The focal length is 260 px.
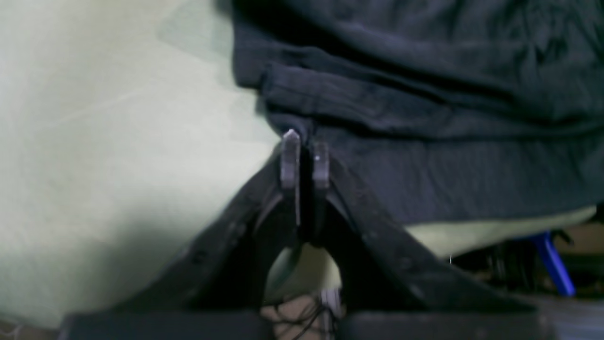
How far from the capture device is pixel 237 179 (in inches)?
4.37

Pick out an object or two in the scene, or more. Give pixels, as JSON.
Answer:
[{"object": "T-shirt", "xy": [424, 94]}]
